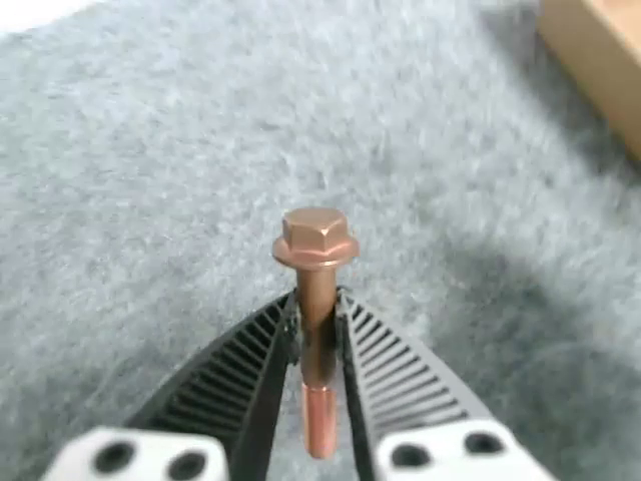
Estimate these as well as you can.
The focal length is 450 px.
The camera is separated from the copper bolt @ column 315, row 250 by 12.1 centimeters.
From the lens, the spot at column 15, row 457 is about 20.1 centimeters away.
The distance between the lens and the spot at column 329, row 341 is 13.2 centimeters.
